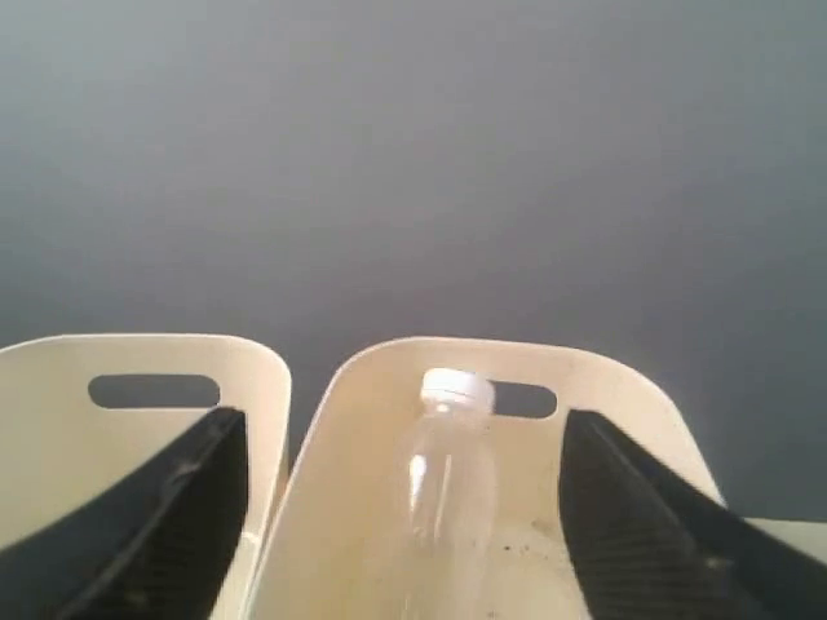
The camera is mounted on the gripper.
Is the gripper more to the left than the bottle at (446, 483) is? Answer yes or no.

Yes

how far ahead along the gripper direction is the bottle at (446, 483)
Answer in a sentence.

The along-axis distance from the fingertips to the bottle at (446, 483) works out to 23.8 centimeters.

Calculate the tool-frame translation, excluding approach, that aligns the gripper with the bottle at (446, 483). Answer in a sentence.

To center the bottle at (446, 483) on the tool axis, the gripper moves 2.6 centimeters to the right and 19.2 centimeters down.

